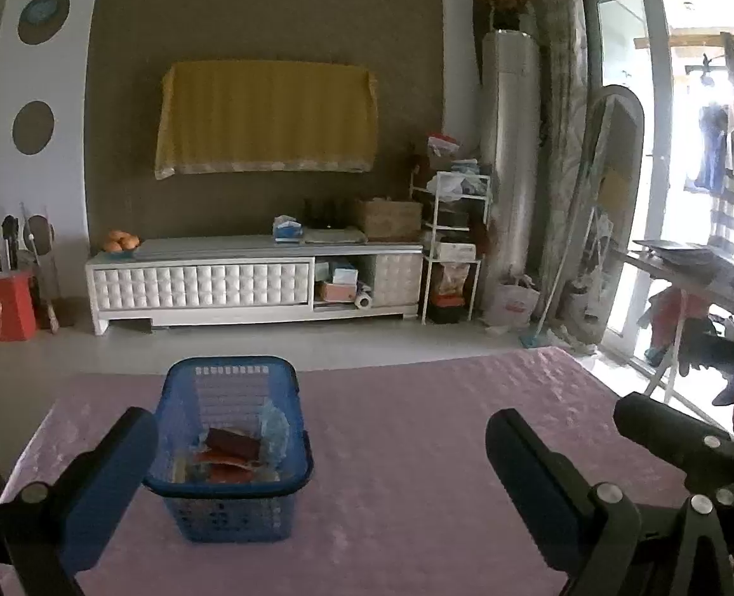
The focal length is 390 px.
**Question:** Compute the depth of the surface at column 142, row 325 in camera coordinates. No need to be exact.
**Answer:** Around 174 cm.

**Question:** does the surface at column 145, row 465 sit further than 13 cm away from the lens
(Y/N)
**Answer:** N.

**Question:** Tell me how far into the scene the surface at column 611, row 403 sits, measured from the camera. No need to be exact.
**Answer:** Estimated at 69 cm.

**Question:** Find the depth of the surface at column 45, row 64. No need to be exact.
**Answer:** 127 cm or so.

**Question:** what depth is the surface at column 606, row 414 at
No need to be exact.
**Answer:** Roughly 65 cm.

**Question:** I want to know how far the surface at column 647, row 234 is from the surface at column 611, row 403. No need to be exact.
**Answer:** They're about 145 cm apart.

